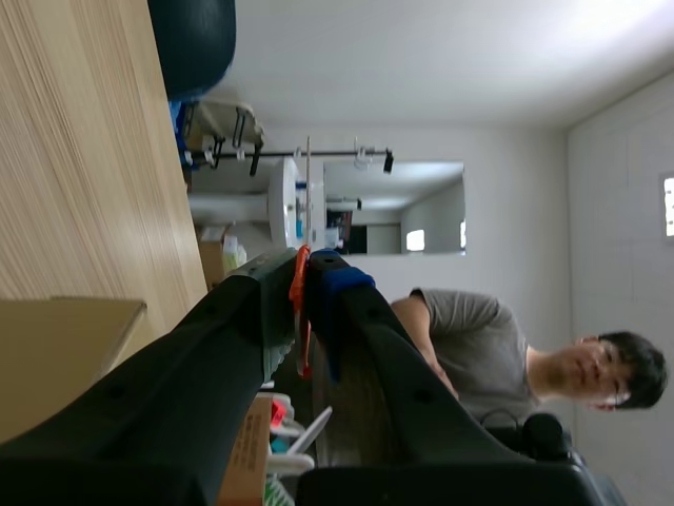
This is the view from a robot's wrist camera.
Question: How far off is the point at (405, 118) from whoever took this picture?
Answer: ~235 centimetres

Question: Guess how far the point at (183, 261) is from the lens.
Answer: ~52 centimetres

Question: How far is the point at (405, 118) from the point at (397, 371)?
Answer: ~243 centimetres

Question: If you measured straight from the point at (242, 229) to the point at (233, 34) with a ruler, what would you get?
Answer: ~192 centimetres

